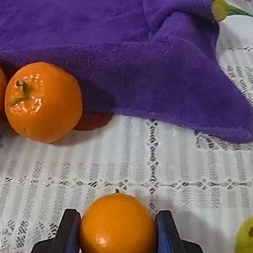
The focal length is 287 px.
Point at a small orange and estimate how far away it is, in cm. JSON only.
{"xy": [117, 234], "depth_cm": 10.1}
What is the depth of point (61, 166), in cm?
15.3
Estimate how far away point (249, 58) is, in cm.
19.8
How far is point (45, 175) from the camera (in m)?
0.150
